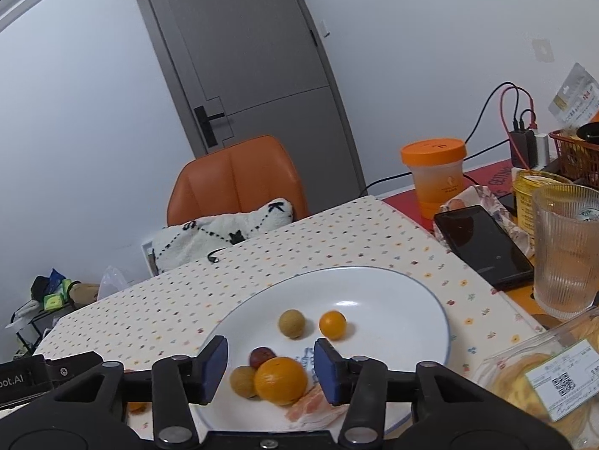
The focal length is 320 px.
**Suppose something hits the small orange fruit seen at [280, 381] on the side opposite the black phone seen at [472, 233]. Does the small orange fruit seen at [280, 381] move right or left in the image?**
right

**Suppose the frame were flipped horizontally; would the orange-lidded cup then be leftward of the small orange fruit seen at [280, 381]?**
yes

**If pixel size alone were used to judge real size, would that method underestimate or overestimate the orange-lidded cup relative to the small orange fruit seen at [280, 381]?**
underestimate

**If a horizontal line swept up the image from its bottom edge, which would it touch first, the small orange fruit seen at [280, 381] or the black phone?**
the small orange fruit

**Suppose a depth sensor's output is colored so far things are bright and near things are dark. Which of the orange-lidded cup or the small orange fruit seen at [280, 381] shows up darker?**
the small orange fruit

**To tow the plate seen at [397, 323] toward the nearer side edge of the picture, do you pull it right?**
yes

